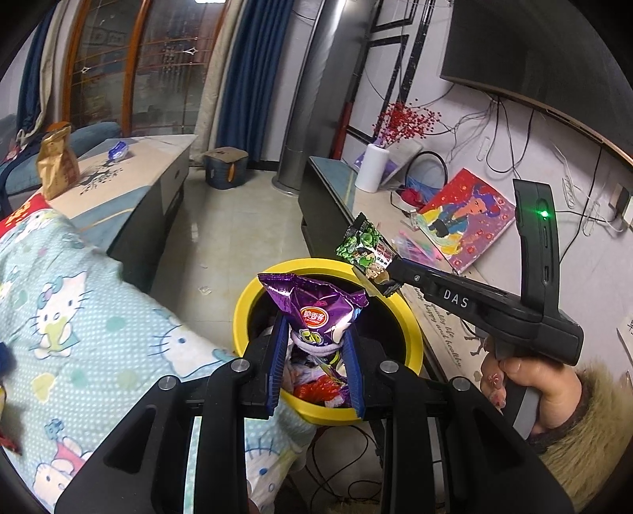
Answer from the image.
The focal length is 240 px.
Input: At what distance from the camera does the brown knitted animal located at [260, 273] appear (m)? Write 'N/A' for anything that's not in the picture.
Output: N/A
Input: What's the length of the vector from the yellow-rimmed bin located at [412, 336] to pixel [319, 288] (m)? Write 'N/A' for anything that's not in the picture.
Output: Approx. 0.270 m.
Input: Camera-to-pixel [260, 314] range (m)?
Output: Approx. 0.354 m.
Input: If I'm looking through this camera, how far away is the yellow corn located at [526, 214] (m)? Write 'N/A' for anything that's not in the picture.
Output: N/A
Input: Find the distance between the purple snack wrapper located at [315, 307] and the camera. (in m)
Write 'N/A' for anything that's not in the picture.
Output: Approx. 0.119 m.
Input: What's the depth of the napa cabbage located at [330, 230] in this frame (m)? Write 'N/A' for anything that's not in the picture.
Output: N/A
